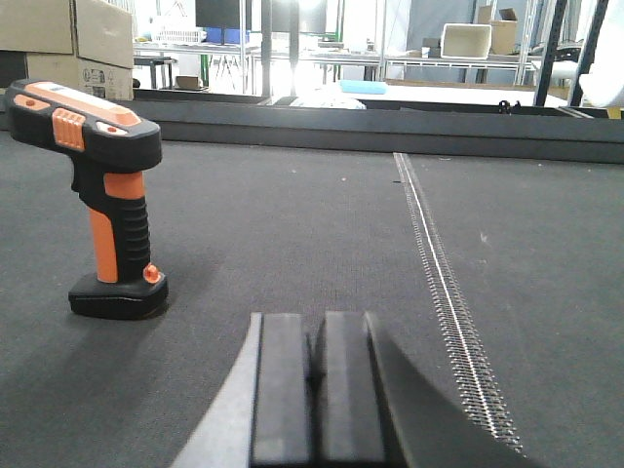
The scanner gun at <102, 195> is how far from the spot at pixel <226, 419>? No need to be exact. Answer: 33 cm.
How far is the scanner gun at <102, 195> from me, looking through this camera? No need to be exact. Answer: 37 cm.
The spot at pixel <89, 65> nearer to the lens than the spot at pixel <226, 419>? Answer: No.
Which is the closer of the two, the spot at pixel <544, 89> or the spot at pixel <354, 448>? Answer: The spot at pixel <354, 448>.
